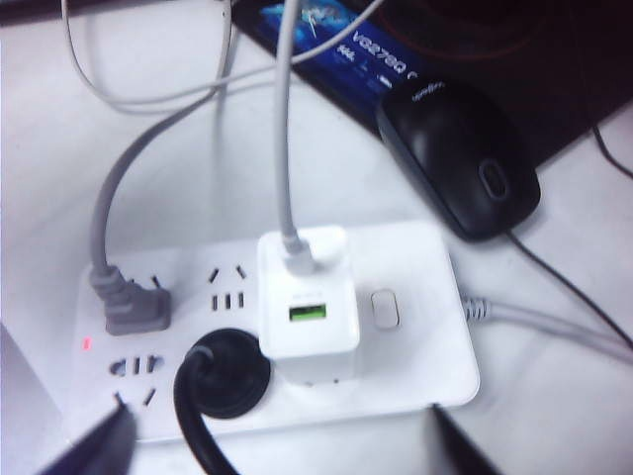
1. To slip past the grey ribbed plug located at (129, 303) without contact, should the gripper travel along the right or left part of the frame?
right
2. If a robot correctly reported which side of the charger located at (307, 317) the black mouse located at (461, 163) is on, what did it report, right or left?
right
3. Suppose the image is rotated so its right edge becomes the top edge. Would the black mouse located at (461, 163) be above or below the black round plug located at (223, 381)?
above
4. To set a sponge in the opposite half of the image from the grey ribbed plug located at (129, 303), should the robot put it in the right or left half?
right
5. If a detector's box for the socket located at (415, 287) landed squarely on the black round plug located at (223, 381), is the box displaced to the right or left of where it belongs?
left
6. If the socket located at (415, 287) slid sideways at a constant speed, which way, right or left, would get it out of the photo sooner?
right
